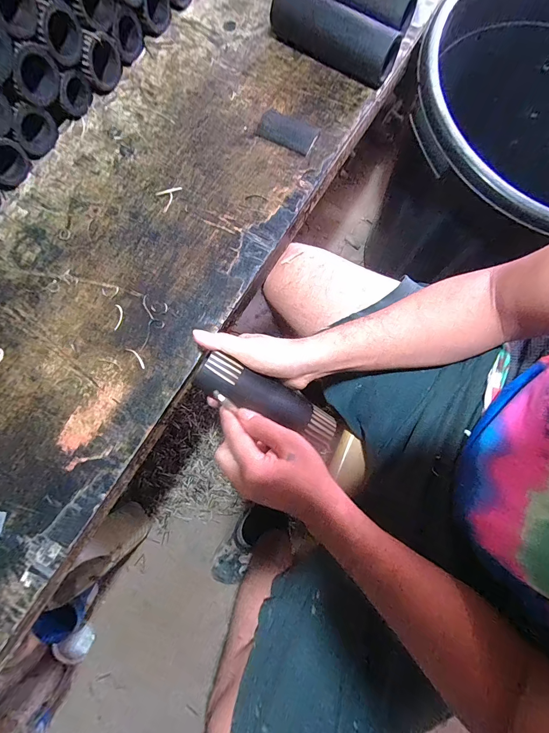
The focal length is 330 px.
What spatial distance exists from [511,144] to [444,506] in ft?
2.726

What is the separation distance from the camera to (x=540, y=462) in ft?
0.876

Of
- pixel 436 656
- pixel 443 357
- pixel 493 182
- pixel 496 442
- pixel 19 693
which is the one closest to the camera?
pixel 436 656

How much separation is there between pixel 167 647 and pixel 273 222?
99.4 cm

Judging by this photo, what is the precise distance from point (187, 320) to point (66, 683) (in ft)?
3.114

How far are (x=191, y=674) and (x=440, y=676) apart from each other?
2.595 ft

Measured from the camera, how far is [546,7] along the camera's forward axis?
53.6 centimetres

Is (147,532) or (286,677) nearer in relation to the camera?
(286,677)

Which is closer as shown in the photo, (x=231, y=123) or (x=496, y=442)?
(x=496, y=442)

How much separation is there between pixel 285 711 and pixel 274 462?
293 mm

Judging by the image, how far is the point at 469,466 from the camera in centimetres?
33.5

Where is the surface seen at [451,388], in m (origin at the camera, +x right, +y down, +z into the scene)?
(0.219, 0.027, 0.394)

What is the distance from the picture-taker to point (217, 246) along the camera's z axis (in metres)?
0.422

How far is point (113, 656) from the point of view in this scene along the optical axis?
80.0 centimetres

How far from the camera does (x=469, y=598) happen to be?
0.288m

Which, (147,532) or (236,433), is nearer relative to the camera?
(236,433)

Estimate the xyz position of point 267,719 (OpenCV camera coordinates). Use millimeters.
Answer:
(-6, 383, 353)

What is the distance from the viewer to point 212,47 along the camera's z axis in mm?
486

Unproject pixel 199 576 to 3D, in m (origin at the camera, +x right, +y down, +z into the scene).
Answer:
(-0.188, 0.536, 0.840)

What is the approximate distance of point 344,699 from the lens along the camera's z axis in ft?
1.159

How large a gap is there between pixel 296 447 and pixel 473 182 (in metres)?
0.431

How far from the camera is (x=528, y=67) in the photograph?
61.4cm

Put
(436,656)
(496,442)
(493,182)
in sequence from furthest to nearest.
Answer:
(493,182), (496,442), (436,656)
